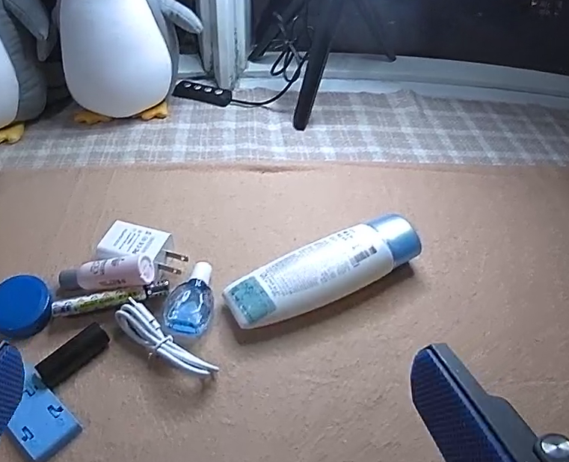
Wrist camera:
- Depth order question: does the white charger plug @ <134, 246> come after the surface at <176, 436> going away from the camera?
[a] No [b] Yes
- [b] Yes
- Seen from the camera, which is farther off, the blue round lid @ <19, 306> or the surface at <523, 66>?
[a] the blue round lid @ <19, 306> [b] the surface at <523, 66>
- [b] the surface at <523, 66>
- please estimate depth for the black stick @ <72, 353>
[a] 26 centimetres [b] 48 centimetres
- [a] 26 centimetres
